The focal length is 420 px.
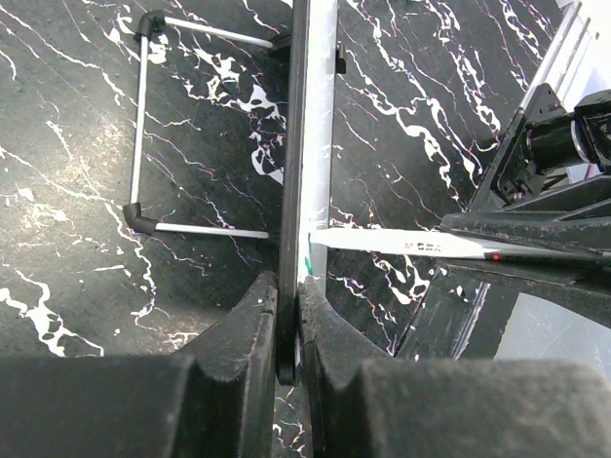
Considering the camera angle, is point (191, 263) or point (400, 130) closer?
point (191, 263)

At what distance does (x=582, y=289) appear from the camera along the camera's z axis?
0.147 meters

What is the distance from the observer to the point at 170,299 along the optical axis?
0.287 meters

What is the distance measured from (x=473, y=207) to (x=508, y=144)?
0.105 metres

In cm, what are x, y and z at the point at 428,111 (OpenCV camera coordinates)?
(12.9, -12.3, 44.6)

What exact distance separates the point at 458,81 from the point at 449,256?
1.216 ft

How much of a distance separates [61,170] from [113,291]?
0.084m

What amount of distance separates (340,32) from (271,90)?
0.103 m

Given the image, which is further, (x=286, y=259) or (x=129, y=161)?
(x=129, y=161)

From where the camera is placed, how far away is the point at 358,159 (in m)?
0.389

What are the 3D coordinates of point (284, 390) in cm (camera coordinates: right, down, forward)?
(-1.7, 12.5, 32.4)

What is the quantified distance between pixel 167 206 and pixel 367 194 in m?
0.183

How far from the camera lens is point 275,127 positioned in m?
0.346

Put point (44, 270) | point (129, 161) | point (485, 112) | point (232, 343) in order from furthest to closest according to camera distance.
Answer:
point (485, 112)
point (129, 161)
point (44, 270)
point (232, 343)

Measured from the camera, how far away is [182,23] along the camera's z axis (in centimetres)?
31.2

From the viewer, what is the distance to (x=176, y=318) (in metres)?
0.288

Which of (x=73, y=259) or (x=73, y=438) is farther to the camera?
(x=73, y=259)

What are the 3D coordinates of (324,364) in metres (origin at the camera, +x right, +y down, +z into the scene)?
(0.003, 0.023, 0.070)

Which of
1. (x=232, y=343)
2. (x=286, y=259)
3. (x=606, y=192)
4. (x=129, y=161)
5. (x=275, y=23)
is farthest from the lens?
(x=275, y=23)

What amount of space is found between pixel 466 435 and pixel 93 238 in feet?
0.914

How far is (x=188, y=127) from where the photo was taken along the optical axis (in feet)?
1.008

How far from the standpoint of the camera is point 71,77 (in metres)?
0.269

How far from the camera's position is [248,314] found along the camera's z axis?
0.332 ft
